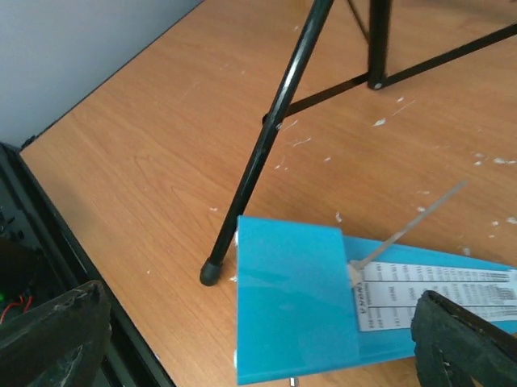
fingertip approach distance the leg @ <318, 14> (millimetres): 176
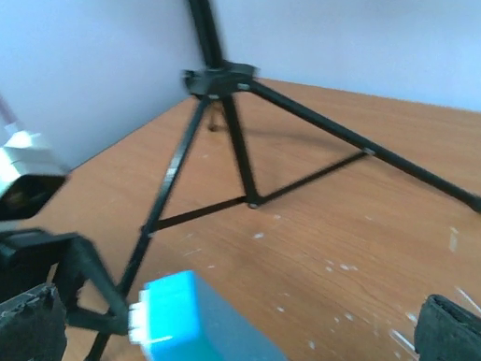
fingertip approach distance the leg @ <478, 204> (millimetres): 275
